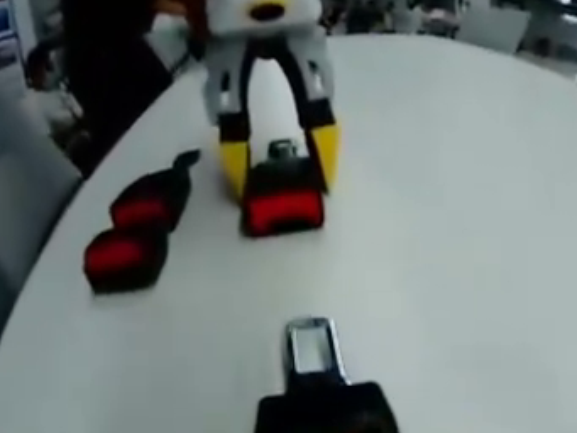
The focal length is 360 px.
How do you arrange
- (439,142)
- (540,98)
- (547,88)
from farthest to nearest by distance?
(547,88) → (540,98) → (439,142)

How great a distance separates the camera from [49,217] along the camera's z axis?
33.0 cm

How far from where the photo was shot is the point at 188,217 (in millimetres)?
267

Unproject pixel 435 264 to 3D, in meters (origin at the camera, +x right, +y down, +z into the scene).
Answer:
(0.083, 0.025, 0.188)

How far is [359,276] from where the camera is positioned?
0.616 ft

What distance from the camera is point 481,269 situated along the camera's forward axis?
0.180m

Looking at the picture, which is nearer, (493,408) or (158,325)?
(493,408)

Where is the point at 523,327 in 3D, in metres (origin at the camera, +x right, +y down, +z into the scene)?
(0.116, 0.049, 0.142)

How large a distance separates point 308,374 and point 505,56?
136.3 cm

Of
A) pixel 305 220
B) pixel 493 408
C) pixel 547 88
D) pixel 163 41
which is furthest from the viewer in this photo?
pixel 163 41

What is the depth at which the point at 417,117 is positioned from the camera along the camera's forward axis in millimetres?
403

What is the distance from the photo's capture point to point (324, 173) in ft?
0.838

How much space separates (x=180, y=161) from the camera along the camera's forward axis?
0.352 m

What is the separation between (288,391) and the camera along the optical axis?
125 millimetres

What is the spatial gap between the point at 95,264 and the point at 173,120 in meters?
0.381

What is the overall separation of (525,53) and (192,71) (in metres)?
5.163

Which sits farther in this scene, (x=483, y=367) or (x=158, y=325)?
(x=158, y=325)

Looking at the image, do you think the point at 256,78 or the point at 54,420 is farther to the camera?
the point at 256,78

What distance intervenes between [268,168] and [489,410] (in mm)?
203

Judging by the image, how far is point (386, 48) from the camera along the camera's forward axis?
1.015 metres

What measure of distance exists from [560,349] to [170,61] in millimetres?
1207

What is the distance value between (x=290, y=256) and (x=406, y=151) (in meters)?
0.177

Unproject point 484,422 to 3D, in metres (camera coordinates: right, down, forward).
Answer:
(0.078, 0.078, 0.108)
